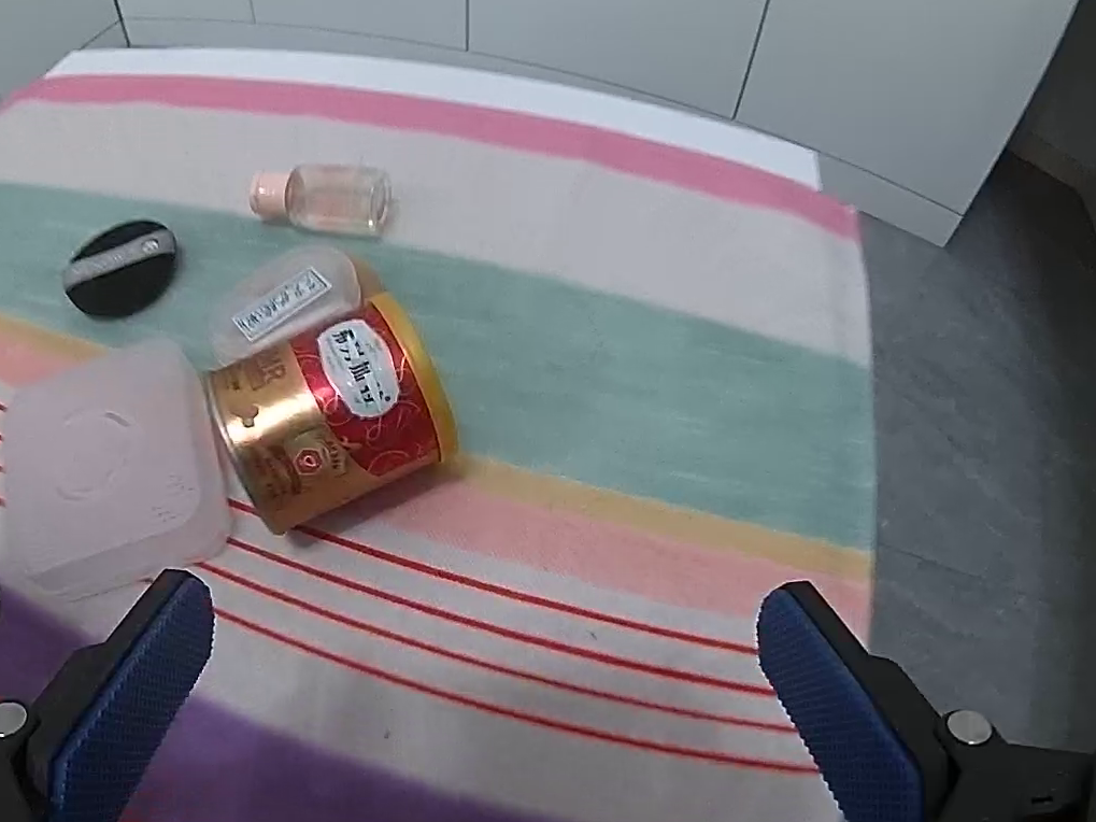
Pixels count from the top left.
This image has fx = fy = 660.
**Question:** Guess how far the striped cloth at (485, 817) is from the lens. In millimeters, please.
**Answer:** around 162 mm

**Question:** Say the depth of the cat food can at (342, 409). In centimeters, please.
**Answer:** around 17.7 cm

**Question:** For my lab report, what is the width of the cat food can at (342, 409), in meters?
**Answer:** around 0.060 m

